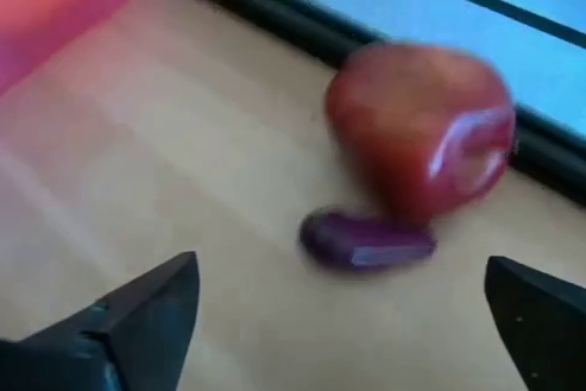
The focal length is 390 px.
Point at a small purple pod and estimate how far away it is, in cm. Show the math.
Location: (365, 240)
Edge pixels: (300, 234), (429, 255)
Size in the image = sqrt((429 - 300)^2 + (255 - 234)^2) = 131 px
Real size ≈ 5.6 cm
Depth = focal length * real size / size in the image = 390 * 5.6 / 131 = 16.7 cm
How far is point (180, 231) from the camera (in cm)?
18.2
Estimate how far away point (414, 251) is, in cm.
16.4
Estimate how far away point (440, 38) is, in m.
0.216
